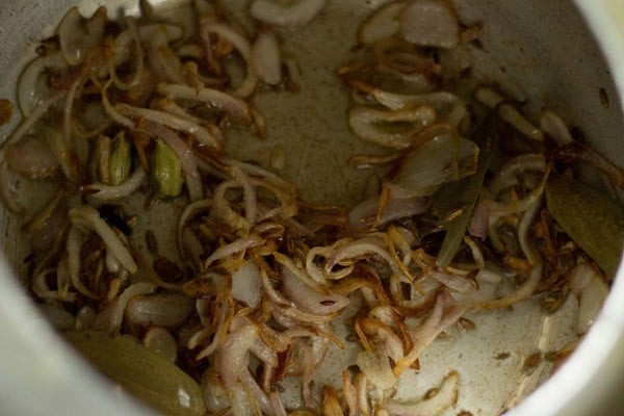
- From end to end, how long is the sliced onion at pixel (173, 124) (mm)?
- Roughly 29mm.
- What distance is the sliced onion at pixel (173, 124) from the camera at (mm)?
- Roughly 277mm.
